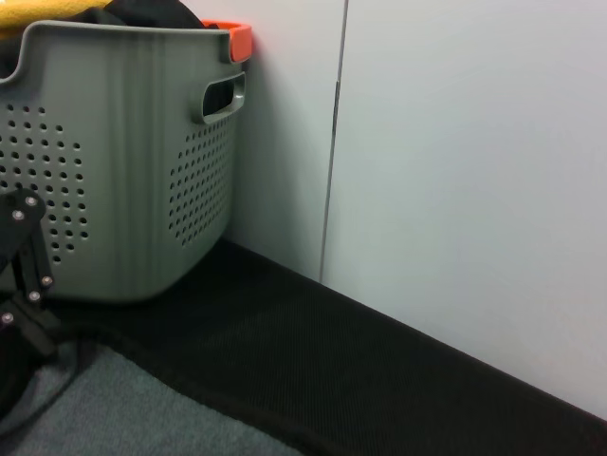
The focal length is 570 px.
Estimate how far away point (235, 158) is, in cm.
58.2
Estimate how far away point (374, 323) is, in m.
0.44
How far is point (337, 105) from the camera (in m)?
0.48
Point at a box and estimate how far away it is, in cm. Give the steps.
Location: (123, 161)
Edge pixels: (114, 302), (127, 26)
Size in pixels = sqrt((127 - 114)**2 + (302 - 26)**2) = 276 px
Real size ~ 18.7 cm
Depth = focal length * real size / size in pixels = 570 * 18.7 / 276 = 38.6 cm
